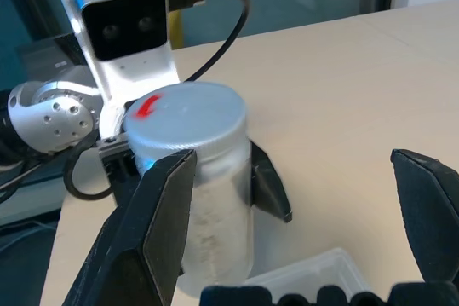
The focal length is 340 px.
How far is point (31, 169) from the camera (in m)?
0.291
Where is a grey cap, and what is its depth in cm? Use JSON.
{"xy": [199, 116], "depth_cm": 14.8}
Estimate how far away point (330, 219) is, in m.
0.331
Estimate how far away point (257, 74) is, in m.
0.619
